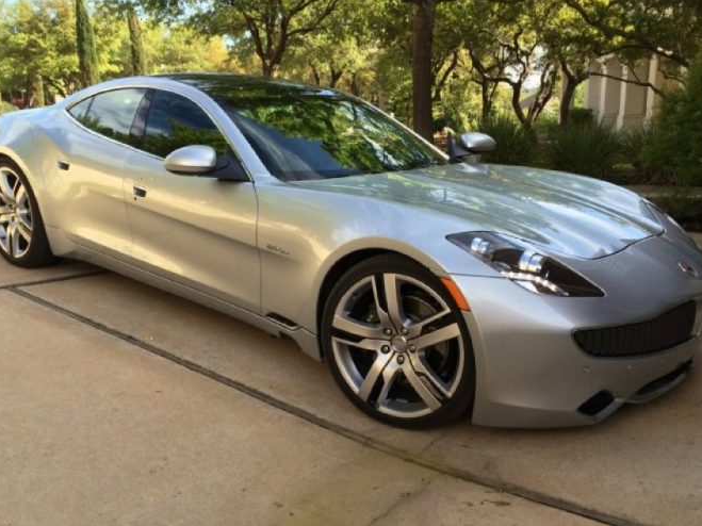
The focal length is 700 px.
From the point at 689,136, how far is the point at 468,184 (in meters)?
4.32

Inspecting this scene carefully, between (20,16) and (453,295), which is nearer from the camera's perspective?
(453,295)

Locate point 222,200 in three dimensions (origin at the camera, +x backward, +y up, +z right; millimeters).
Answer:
(-3588, 318, -660)

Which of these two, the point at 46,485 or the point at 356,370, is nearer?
the point at 46,485

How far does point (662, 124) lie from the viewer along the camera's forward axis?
7.14 meters

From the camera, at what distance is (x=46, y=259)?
16.7 feet

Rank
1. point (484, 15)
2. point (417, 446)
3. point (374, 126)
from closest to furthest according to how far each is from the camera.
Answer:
1. point (417, 446)
2. point (374, 126)
3. point (484, 15)

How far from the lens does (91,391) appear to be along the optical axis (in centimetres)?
330

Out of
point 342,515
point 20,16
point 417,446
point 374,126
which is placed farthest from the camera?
point 20,16

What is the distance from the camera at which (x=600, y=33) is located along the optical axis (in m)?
15.2

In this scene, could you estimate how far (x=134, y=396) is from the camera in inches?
128

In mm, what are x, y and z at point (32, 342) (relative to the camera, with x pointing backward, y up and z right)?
(-3864, -441, -1766)

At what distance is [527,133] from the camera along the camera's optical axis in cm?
1098

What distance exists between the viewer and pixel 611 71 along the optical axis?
108 ft

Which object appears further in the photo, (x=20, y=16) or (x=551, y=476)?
(x=20, y=16)

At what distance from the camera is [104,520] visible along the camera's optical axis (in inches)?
92.2

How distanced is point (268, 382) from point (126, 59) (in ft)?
160

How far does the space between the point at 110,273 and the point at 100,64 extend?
3959cm

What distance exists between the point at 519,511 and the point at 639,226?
1.67 metres

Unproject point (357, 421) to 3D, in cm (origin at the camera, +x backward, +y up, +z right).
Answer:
(-309, -71, 3)

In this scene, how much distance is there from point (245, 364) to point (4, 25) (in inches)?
2011

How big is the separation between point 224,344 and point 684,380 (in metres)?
2.40

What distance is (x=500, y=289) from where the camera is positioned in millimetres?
2672
